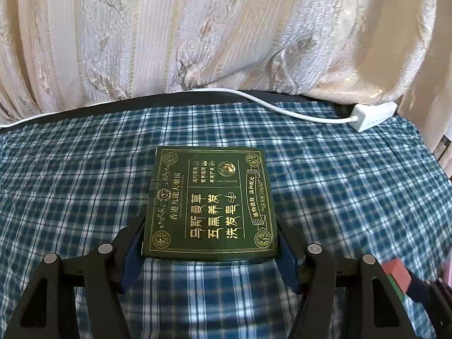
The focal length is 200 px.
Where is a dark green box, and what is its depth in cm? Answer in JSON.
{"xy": [211, 210], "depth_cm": 9.6}
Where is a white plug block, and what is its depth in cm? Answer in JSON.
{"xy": [371, 116], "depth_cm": 27.2}
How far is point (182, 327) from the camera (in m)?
0.12
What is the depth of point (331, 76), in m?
0.32
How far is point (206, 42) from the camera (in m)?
0.28
